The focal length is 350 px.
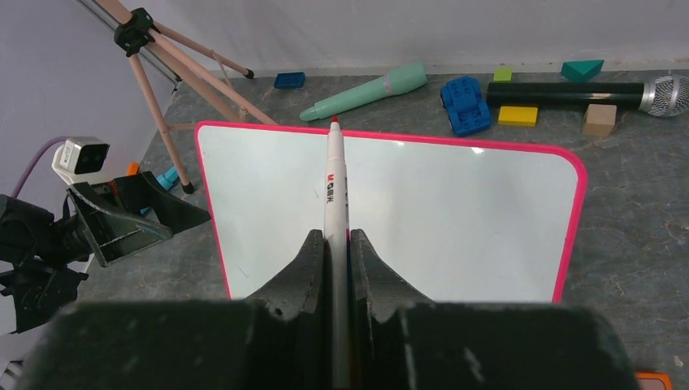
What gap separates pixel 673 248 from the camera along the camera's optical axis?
0.395 meters

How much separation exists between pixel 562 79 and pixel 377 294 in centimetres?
57.9

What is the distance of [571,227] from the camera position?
0.856 feet

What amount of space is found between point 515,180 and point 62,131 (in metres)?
0.851

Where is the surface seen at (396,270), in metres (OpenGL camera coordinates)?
(0.056, -0.077, -0.365)

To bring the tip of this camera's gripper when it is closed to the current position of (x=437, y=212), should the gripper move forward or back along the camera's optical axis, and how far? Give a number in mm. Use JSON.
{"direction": "forward", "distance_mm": 166}

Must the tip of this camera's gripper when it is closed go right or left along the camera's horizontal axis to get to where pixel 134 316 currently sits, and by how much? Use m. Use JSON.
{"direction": "left", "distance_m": 0.018}

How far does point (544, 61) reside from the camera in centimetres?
54.5

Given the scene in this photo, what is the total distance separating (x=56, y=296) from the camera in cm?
42.1

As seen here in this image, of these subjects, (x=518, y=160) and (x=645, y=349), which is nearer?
(x=518, y=160)

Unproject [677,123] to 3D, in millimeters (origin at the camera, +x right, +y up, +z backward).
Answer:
(425, 92, -443)

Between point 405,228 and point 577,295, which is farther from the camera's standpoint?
point 577,295

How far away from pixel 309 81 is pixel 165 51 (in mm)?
293

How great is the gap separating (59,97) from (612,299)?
989mm

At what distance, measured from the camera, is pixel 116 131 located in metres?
0.813

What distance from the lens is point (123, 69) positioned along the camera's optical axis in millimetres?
809

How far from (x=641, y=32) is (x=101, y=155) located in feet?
2.351

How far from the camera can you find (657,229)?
16.01 inches

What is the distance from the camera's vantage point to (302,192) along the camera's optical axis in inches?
15.23

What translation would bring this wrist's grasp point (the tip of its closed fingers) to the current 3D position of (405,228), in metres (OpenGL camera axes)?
(0.062, -0.014, -0.191)

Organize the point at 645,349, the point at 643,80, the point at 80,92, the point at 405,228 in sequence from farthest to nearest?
the point at 80,92, the point at 643,80, the point at 645,349, the point at 405,228

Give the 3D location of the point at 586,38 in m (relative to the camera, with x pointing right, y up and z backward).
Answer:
(0.344, 0.223, -0.491)

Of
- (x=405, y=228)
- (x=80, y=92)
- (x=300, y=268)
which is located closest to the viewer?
(x=300, y=268)

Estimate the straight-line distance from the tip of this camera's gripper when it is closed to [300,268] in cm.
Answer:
5.2

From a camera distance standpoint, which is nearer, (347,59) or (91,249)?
(91,249)

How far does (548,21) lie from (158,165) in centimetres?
77.9

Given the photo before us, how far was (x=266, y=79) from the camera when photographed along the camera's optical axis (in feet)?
2.502
